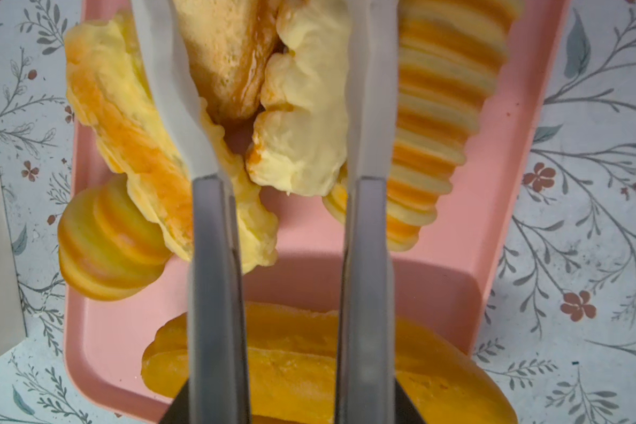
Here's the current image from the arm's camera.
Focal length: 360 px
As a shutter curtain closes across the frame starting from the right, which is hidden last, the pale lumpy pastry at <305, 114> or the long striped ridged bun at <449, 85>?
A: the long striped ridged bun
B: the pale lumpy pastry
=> B
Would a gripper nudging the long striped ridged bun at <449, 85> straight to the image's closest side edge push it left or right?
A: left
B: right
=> B
